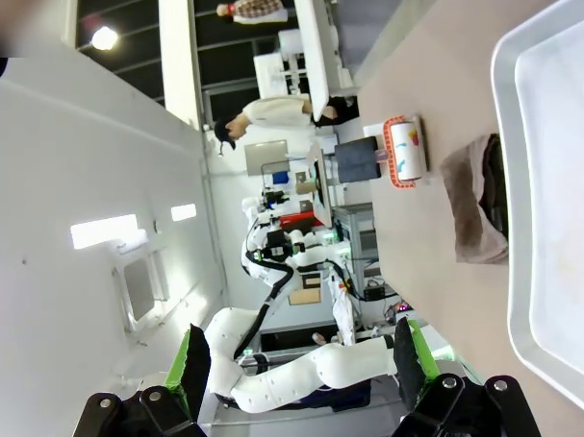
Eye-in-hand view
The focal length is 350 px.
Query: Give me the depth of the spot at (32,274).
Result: 1.60 m.
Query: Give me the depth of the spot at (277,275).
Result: 1.07 m.
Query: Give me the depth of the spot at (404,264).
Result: 0.85 m.
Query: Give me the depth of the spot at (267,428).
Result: 3.53 m.
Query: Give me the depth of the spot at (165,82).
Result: 5.61 m.
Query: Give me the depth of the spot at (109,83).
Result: 2.83 m.
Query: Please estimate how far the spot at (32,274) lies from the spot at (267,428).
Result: 3.10 m.
